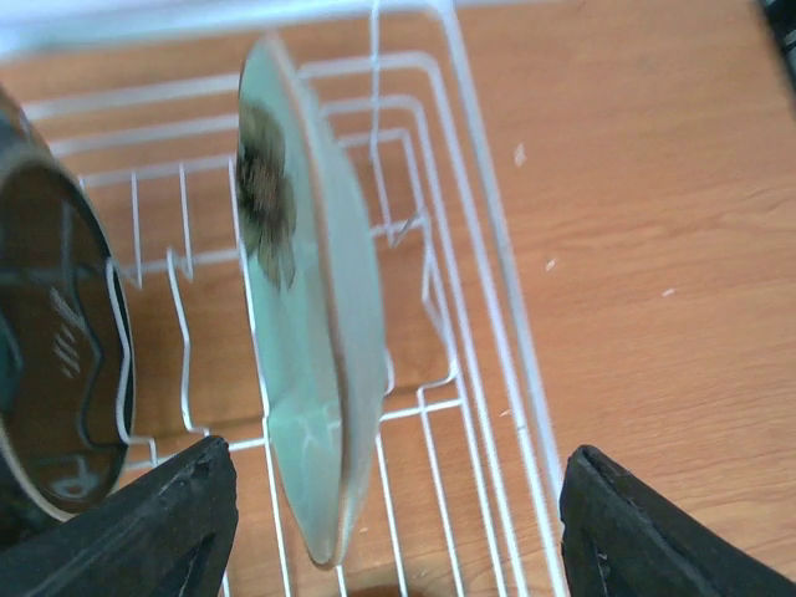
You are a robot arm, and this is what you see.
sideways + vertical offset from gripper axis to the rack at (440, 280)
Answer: Right 2.3 centimeters and down 6.1 centimeters.
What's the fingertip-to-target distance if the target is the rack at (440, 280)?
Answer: 21.9 centimeters.
